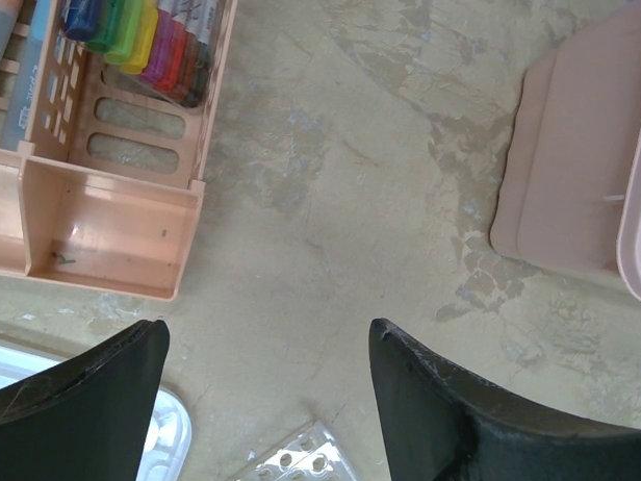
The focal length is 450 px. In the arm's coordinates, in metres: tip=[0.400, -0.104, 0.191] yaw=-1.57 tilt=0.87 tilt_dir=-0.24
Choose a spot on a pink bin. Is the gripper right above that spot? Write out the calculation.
Pink bin: at (605, 111)
Where the gripper would land: (207, 290)
Offset right in the picture ≈ 0.229 m
Offset up in the picture ≈ 0.115 m
Picture right, in the arm's axes = (cos(yaw), sin(yaw)) = (cos(-1.57), sin(-1.57)) = (0.001, -1.000)
Picture up, in the arm's axes = (-sin(yaw), cos(yaw)) = (1.000, 0.001)
Move = offset right × picture right + offset up × picture up = 0.229 × (0.001, -1.000) + 0.115 × (1.000, 0.001) = (0.115, -0.229) m
Target = tip + move = (0.400, -0.104) + (0.115, -0.229) = (0.515, -0.333) m
Distance to move = √(0.115² + (-0.229)²) = 0.256 m
Lined up (within 0.02 m)? 0.256 ≥ 0.02, so no
